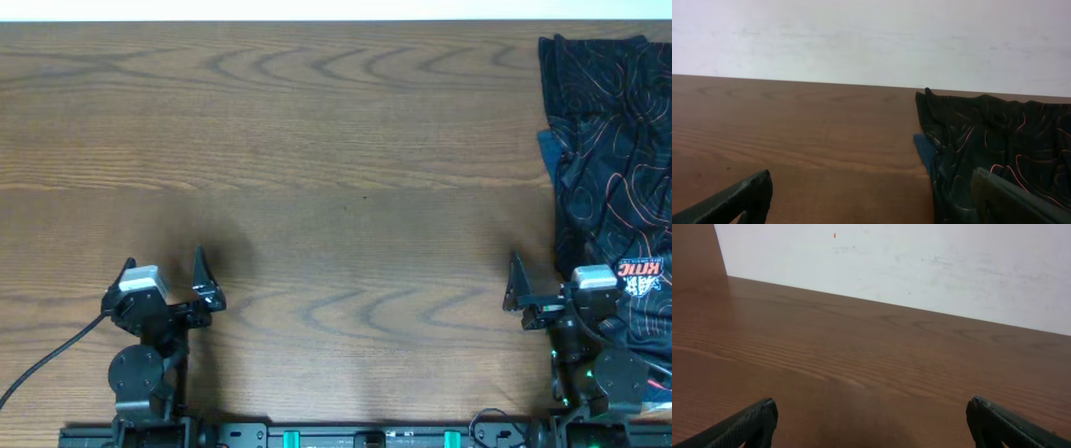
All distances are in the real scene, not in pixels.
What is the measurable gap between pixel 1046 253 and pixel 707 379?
741 mm

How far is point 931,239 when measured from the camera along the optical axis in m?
0.51

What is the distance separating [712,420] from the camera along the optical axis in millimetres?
249

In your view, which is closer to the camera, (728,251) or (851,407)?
(851,407)

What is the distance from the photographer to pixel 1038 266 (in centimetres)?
50.3

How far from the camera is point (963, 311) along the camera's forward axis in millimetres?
588

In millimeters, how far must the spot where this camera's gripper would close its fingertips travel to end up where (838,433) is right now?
189

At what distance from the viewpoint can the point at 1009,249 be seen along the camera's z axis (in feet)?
1.61

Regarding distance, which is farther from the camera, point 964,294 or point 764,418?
point 964,294

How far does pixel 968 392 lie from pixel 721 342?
1.493 ft

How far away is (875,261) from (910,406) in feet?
1.31

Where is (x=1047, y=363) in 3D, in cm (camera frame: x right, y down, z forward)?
(39.6, 6.1, 45.4)

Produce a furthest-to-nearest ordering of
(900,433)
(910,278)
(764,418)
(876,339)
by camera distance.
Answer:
(910,278) → (876,339) → (900,433) → (764,418)

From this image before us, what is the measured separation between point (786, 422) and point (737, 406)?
7.2 cm

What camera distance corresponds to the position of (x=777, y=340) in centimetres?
40.1

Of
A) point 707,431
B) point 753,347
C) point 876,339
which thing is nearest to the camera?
point 707,431

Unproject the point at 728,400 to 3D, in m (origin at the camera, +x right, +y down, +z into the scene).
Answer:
(-0.197, 0.089, 0.275)

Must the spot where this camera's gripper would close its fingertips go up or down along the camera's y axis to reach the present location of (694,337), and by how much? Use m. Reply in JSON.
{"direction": "up", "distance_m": 0.031}

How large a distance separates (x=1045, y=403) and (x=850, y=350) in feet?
1.18

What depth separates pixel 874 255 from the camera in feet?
1.78

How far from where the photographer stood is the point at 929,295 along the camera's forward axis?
1.897ft

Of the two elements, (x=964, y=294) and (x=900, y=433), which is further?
(x=964, y=294)

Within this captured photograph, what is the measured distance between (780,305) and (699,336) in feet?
0.62

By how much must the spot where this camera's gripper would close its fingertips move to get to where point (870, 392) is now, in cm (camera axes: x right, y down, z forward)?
(-0.3, 5.5, 22.2)

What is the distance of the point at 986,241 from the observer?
49.1 cm

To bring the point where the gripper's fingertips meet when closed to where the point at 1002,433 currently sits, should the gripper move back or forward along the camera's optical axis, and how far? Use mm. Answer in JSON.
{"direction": "back", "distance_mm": 24}

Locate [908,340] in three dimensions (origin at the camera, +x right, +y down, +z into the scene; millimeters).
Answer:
(79, 10, 459)
